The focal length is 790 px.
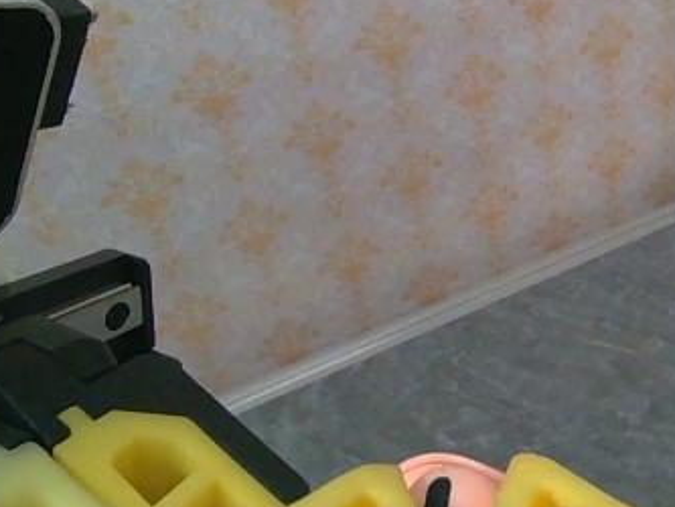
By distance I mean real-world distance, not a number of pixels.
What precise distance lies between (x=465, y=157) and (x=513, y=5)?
0.14 metres

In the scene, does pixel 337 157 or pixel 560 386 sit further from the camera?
pixel 337 157

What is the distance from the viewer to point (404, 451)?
0.56 m

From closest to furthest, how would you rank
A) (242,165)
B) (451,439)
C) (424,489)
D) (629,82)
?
(424,489)
(451,439)
(242,165)
(629,82)

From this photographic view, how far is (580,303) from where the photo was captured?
641 millimetres

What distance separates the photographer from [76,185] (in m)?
0.60

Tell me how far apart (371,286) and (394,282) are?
0.86 inches

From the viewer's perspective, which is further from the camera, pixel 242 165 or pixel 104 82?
pixel 242 165

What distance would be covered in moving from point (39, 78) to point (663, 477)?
474 mm

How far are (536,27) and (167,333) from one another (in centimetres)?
40.7

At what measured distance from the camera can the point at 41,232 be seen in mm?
613

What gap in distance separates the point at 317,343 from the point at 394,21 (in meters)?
0.30

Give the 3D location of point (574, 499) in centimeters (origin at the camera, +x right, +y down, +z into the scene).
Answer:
(2.4, 2.5, 7.9)

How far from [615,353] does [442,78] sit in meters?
0.27

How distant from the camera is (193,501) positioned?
124 millimetres

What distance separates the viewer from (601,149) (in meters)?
0.76

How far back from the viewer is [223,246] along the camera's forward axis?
66.7 centimetres

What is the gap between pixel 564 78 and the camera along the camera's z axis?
704 mm

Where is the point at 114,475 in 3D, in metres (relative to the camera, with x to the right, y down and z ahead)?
(-0.032, 0.032, 0.123)

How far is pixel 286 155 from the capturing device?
64.8 centimetres

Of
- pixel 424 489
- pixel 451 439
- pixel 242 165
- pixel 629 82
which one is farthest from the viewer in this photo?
pixel 629 82

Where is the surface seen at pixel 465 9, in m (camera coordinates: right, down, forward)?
(0.105, -0.203, 0.640)

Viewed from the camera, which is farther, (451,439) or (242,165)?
(242,165)
